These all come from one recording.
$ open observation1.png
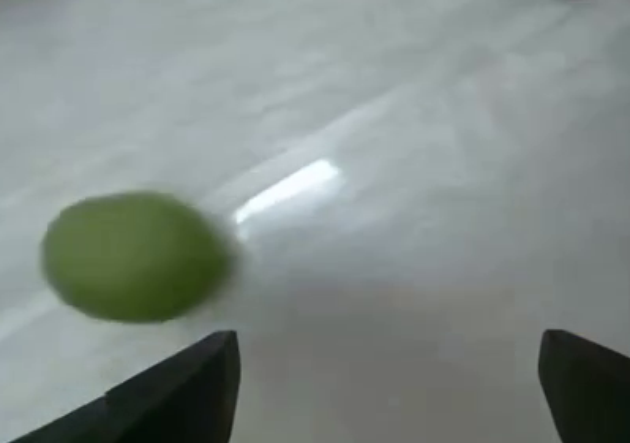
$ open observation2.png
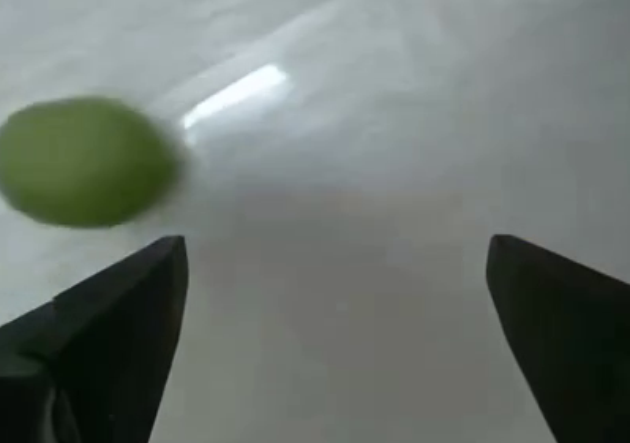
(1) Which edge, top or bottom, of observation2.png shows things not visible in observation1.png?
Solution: bottom
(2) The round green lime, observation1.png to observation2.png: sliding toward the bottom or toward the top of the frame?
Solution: toward the top
